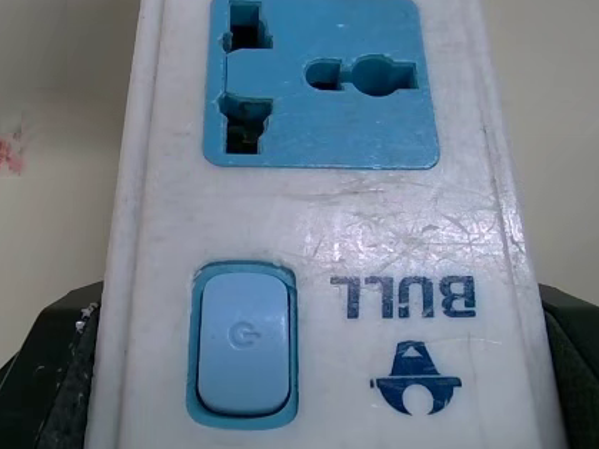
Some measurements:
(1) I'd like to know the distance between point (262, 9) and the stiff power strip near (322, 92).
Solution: 1.9 centimetres.
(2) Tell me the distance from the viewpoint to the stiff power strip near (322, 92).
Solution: 8.6 centimetres.
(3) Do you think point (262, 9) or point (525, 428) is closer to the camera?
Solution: Point (525, 428).
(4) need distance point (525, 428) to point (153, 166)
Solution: 5.8 centimetres.
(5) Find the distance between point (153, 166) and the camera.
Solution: 7.8 centimetres.
